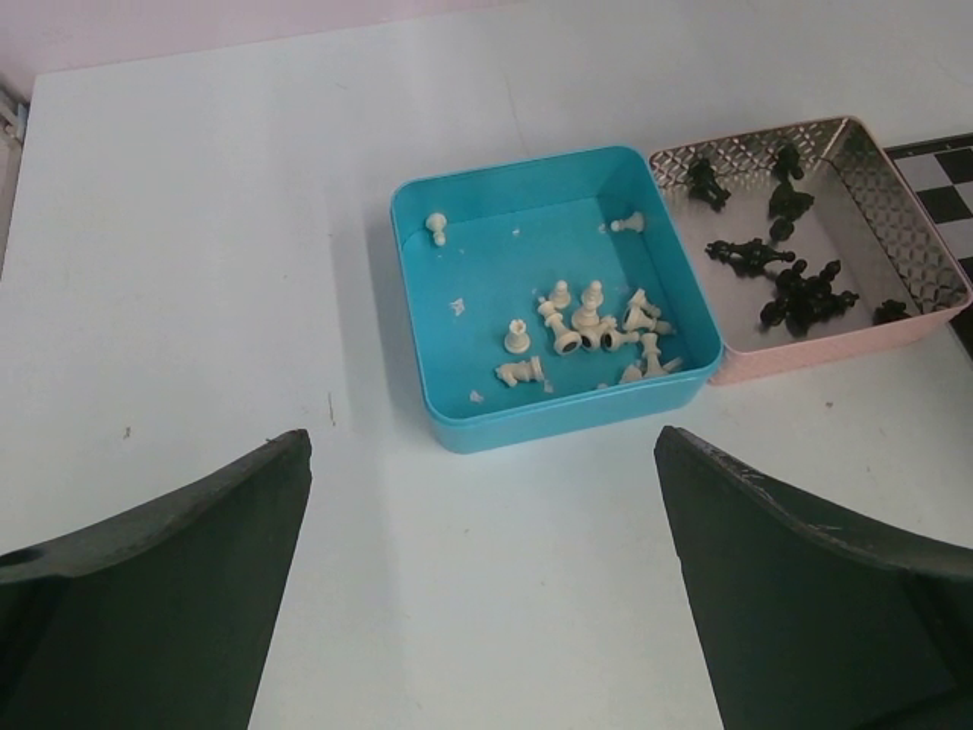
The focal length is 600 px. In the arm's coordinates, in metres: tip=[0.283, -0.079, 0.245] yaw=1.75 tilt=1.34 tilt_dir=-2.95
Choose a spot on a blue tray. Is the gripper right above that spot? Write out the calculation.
Blue tray: pixel (528, 221)
Where the gripper would land: (501, 569)
Gap right in the image ~ 0.024 m
Gap up in the image ~ 0.259 m
Image right, in the arm's axes = (cos(yaw), sin(yaw)) = (cos(1.75), sin(1.75)) = (-0.178, 0.984)
Image up, in the arm's axes = (-sin(yaw), cos(yaw)) = (-0.984, -0.178)
Move = gap right * image right + gap up * image up = 0.024 * (-0.178, 0.984) + 0.259 * (-0.984, -0.178) = (-0.259, -0.022) m
New position = tip + move = (0.283, -0.079) + (-0.259, -0.022) = (0.024, -0.101) m
Length of the move = sqrt((-0.259)**2 + (-0.022)**2) = 0.260 m
Lined up (within 0.02 m)? 0.260 >= 0.02, so no
